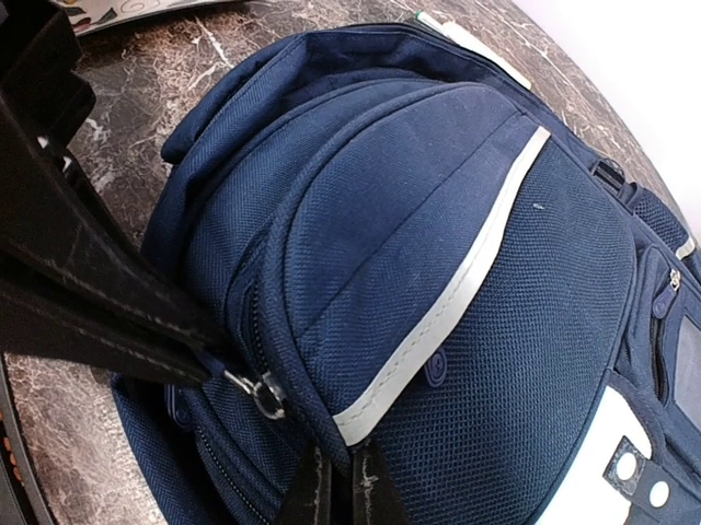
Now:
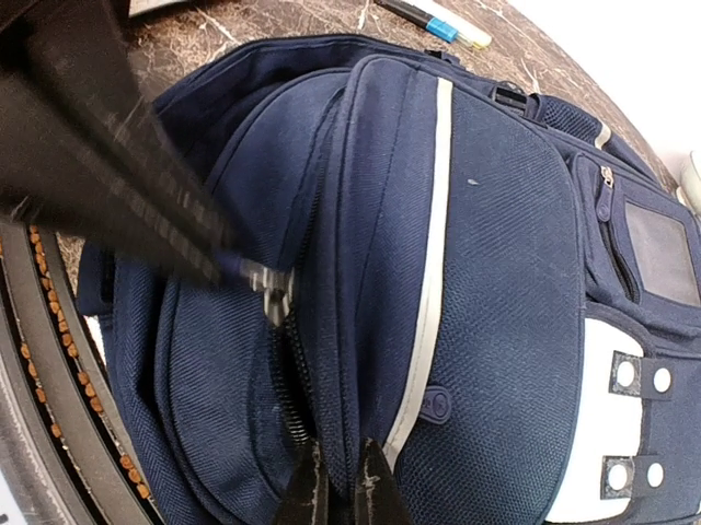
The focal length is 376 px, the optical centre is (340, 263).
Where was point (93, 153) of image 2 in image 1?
moved
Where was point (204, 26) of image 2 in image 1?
[197, 41]
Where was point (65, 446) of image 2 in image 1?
out of view
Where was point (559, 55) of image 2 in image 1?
[603, 109]
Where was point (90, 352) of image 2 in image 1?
[15, 421]
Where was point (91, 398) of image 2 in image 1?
[14, 467]
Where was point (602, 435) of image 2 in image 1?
out of view
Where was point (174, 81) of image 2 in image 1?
[146, 108]
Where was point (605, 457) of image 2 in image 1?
out of view
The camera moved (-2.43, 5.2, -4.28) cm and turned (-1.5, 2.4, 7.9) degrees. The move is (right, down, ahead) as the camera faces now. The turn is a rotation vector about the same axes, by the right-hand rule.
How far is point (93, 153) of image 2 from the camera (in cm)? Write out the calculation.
Same point in image 1: it moved, so can't triangulate
Depth ~ 6.7 cm
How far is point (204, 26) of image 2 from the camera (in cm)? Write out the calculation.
Same point in image 1: (197, 41)
Lens distortion: too large to triangulate
Depth ~ 29.0 cm
